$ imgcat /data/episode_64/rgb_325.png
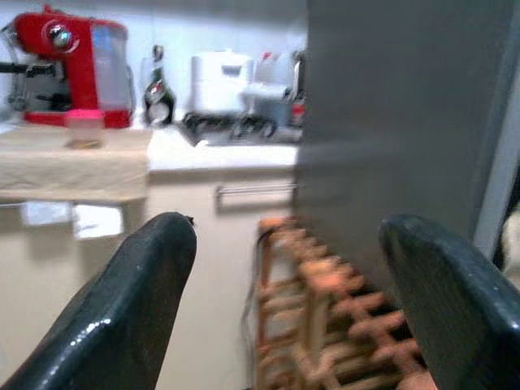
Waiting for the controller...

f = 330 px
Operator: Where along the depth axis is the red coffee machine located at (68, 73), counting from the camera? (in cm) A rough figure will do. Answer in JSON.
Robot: {"result_cm": 82}
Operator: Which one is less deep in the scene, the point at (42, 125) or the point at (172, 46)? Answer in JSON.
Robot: {"result": "point at (42, 125)"}
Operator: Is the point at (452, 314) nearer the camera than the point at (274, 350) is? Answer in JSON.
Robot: {"result": true}
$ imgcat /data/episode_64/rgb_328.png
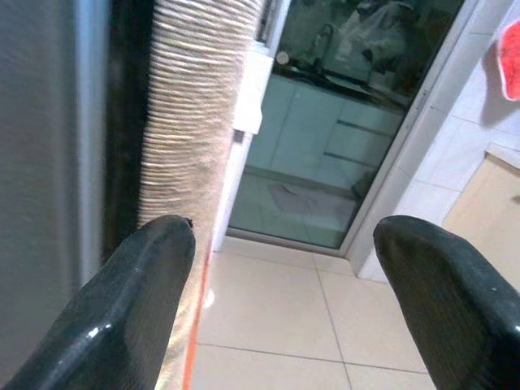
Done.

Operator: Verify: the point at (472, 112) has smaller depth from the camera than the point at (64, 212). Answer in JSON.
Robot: {"result": false}
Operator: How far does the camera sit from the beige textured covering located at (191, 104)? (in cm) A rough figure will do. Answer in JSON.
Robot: {"result_cm": 10}
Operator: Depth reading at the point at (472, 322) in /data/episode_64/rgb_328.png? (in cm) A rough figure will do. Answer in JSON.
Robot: {"result_cm": 6}
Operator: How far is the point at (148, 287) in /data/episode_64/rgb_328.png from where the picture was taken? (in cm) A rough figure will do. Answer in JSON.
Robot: {"result_cm": 7}
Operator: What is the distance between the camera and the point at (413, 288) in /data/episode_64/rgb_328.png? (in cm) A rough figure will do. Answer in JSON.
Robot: {"result_cm": 8}
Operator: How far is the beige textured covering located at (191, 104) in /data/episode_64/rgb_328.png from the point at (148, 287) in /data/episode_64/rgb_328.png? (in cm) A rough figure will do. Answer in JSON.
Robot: {"result_cm": 5}
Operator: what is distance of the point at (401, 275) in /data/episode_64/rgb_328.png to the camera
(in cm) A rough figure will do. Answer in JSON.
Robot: {"result_cm": 9}
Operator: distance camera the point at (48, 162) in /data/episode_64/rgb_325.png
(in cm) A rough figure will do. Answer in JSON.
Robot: {"result_cm": 57}
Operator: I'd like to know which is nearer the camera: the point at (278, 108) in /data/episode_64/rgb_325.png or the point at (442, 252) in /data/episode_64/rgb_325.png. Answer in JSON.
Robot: {"result": "point at (442, 252) in /data/episode_64/rgb_325.png"}
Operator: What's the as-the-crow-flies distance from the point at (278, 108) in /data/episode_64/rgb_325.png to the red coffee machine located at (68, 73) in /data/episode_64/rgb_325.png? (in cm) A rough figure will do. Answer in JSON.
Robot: {"result_cm": 57}
